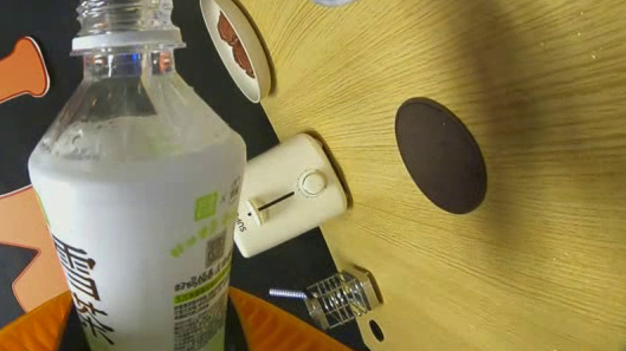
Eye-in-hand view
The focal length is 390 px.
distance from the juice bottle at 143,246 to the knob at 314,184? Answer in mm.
around 377 mm
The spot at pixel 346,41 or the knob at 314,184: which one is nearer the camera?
the spot at pixel 346,41
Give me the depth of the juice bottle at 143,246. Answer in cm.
around 8.1 cm
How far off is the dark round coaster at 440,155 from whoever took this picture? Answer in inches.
around 10.7 in
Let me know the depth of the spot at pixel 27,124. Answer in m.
around 0.601 m
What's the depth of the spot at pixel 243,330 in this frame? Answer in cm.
around 11.4 cm
